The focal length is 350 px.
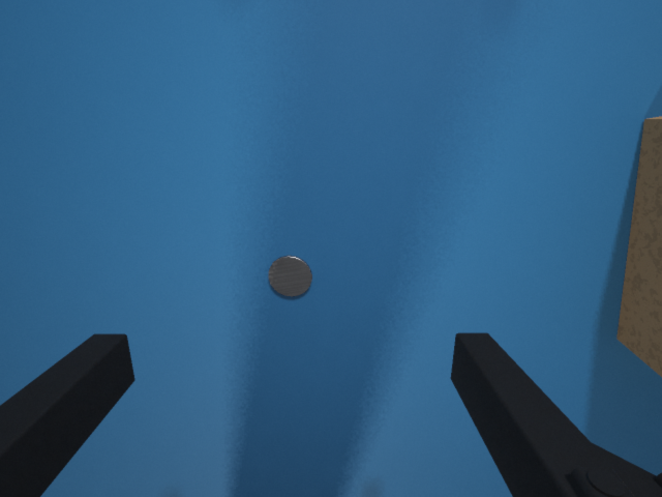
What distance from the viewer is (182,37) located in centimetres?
15.3

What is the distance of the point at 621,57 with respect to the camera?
145 millimetres

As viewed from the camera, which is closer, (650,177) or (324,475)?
(650,177)

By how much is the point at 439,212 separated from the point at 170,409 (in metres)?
0.205

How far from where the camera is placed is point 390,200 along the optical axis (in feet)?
0.563

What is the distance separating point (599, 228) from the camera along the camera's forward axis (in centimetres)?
17.0

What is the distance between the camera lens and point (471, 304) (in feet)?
0.619

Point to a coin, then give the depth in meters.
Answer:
(290, 275), 0.187 meters

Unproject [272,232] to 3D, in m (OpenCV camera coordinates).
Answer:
(-0.030, -0.008, 0.181)

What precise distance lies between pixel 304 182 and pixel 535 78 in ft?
0.357

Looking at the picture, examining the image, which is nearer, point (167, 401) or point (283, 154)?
point (283, 154)

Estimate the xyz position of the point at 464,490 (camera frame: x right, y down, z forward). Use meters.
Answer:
(0.089, 0.161, 0.237)

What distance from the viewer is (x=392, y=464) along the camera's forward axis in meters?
0.233

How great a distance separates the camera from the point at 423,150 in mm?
163

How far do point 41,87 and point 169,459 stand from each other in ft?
0.769

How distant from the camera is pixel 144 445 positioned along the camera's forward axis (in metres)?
0.241

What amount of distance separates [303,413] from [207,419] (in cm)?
6.3

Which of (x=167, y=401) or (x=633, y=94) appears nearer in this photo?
(x=633, y=94)
